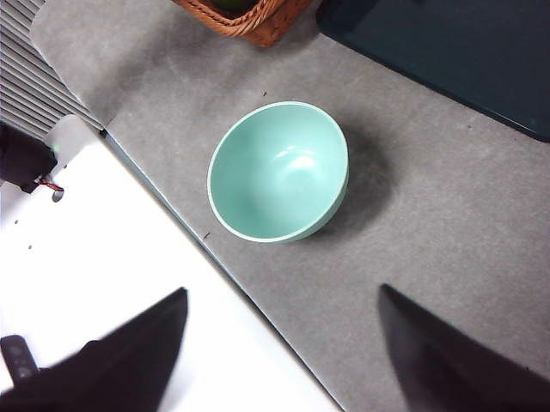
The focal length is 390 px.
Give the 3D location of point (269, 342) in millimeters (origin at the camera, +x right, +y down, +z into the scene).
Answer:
(-10, 114, 320)

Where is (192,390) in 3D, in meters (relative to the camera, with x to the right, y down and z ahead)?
(-0.076, 0.158, 0.332)

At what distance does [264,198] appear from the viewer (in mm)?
357

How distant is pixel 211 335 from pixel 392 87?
274mm

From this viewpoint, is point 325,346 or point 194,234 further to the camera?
point 194,234

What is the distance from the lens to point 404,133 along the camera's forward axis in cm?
33.3

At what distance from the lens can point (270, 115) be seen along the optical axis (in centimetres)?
33.7

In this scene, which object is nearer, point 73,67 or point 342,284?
point 342,284

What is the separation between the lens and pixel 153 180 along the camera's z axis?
42.9 centimetres

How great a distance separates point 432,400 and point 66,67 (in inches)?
25.10

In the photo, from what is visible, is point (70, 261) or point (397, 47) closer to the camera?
point (397, 47)

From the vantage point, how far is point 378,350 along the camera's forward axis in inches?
11.28

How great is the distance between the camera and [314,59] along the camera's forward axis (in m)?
0.396

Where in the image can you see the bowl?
[279, 172]

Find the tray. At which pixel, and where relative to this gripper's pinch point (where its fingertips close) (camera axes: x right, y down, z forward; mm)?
(447, 60), offset (141, -154, 211)

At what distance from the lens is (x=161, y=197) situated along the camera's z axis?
42.3 centimetres

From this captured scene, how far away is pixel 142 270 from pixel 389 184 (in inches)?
10.06

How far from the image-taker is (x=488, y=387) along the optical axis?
0.227 feet

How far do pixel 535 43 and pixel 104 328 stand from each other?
46.3 centimetres
